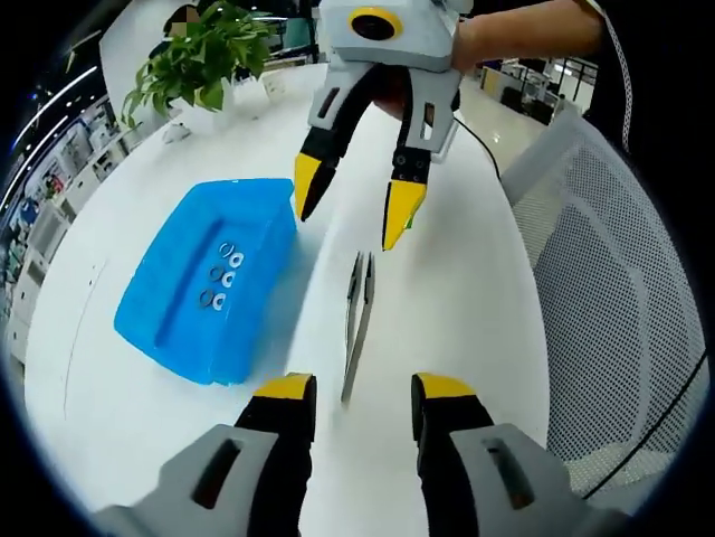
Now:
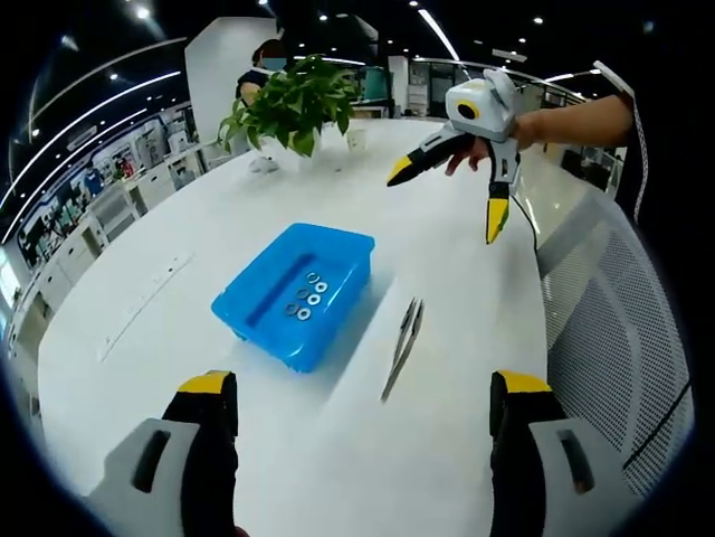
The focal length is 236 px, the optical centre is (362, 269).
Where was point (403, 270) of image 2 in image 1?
[339, 215]
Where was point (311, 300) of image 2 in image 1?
[226, 281]
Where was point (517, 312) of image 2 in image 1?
[494, 252]
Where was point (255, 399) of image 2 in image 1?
[195, 429]
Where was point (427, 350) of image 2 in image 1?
[389, 322]
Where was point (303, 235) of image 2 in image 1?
[206, 197]
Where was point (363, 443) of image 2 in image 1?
[335, 464]
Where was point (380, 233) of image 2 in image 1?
hidden
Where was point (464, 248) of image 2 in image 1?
hidden
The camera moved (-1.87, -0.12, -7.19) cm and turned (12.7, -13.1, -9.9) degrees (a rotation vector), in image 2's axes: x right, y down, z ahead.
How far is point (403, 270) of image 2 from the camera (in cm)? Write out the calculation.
In image 1: (339, 215)
Lens distortion: small
Corrected for the turn = (339, 215) rotated by (-12.7, 13.1, 9.9) degrees = (398, 270)
Disparity in x = 398 - 403 = -5 px, too small to triangulate
Depth by eye ≈ 30.8 cm
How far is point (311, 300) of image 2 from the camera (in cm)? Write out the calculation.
In image 1: (226, 281)
Lens distortion: too large to triangulate
Depth by eye ≈ 27.4 cm
